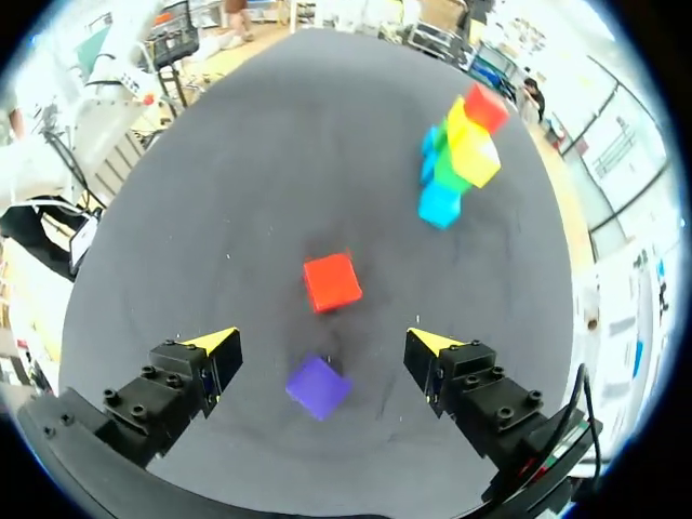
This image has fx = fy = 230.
<question>More than 5 centimeters wide: is that true of the loose red cube at (x=332, y=282)? Answer yes or no.</question>
<answer>no</answer>
<question>The purple cube at (x=318, y=386) or the loose red cube at (x=332, y=282), farther from camera?</question>
<answer>I'd go with the loose red cube.</answer>
<question>what is distance between the purple cube at (x=318, y=386) and the loose red cube at (x=332, y=282)
Round it.</question>
<answer>roughly 7 centimeters</answer>
